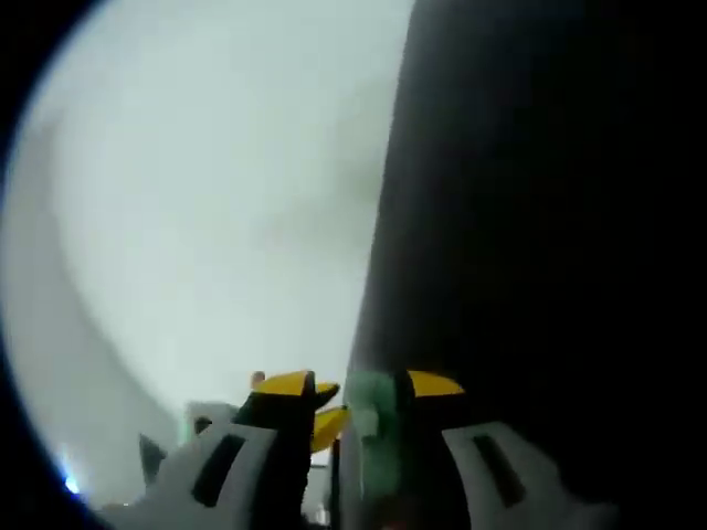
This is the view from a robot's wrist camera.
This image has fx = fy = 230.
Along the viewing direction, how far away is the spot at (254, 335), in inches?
25 in
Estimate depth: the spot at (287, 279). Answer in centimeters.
54 cm
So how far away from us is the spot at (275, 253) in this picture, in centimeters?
50 cm
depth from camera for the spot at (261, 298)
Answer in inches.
22 in
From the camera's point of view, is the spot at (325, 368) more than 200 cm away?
Nope
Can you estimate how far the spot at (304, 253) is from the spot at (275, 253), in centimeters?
7 cm
